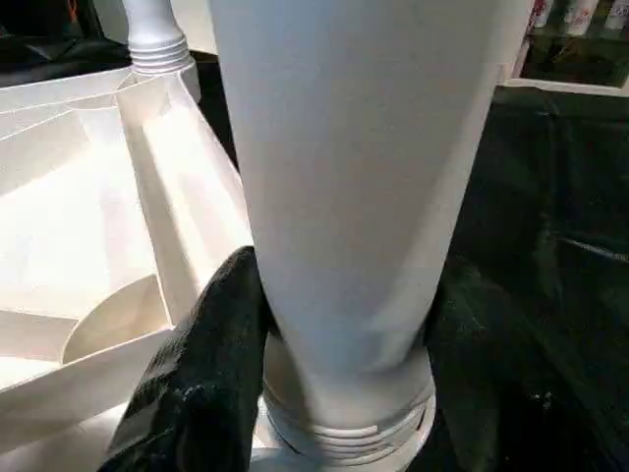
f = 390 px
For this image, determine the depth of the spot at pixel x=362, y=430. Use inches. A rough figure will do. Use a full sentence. The camera sees the spot at pixel x=362, y=430 at a depth of 4 in.
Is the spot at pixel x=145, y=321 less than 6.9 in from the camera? no
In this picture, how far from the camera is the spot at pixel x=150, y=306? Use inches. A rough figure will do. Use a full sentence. The spot at pixel x=150, y=306 sits 10 in from the camera.
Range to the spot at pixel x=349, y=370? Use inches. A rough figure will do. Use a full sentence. The spot at pixel x=349, y=370 has a depth from the camera of 3 in.
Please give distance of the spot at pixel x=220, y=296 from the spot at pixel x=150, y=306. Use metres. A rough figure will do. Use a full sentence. The distance separating the spot at pixel x=220, y=296 and the spot at pixel x=150, y=306 is roughly 0.19 m.
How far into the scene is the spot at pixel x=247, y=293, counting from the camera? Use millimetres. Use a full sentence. The estimated depth of the spot at pixel x=247, y=293 from the camera is 82 mm.
